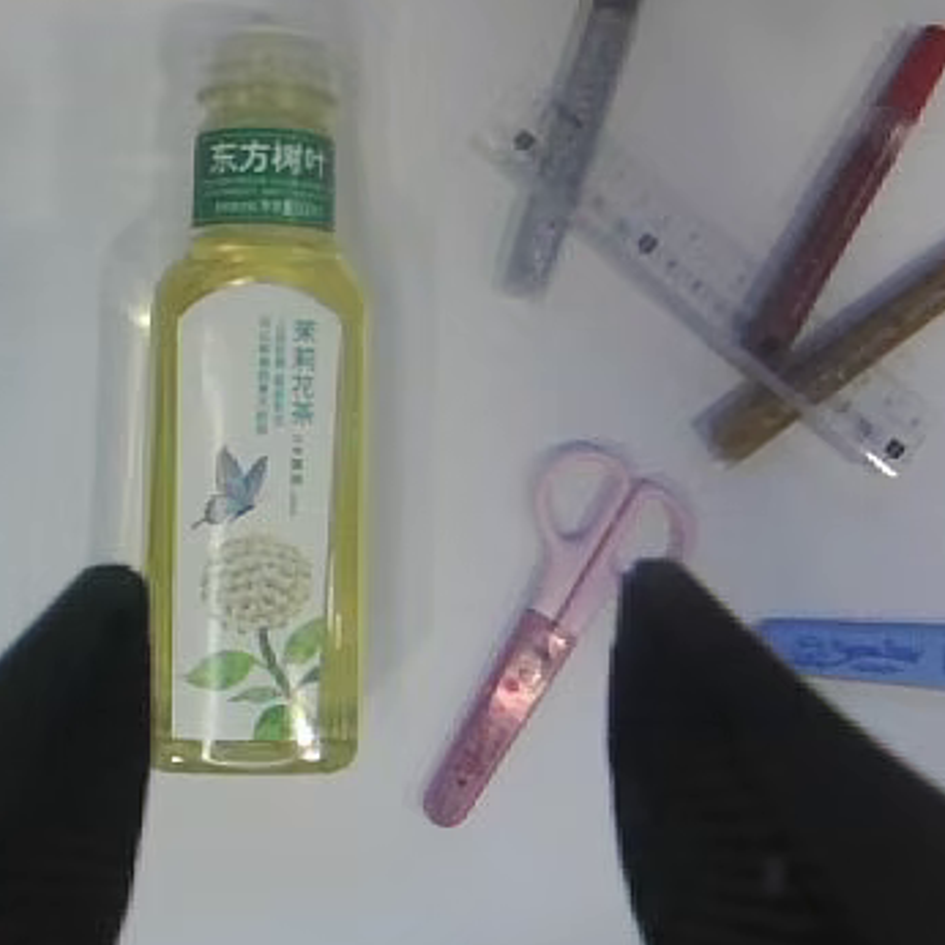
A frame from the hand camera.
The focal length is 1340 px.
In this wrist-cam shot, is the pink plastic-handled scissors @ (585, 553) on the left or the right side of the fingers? From what I can see, right.
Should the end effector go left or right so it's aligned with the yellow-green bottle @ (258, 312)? The answer is left.
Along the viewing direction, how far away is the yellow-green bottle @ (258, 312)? 35.5 centimetres from the camera.
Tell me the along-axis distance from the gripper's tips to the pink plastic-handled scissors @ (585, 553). The pink plastic-handled scissors @ (585, 553) are 26.4 centimetres ahead.
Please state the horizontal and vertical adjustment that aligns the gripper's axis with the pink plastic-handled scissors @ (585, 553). To center the pink plastic-handled scissors @ (585, 553) on the tool axis, the gripper moves 6.6 centimetres right and 14.7 centimetres down.
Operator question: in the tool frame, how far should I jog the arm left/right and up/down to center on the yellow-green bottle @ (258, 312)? Aligning the claw with the yellow-green bottle @ (258, 312) in gripper coordinates takes 3.1 centimetres left and 5.4 centimetres down.
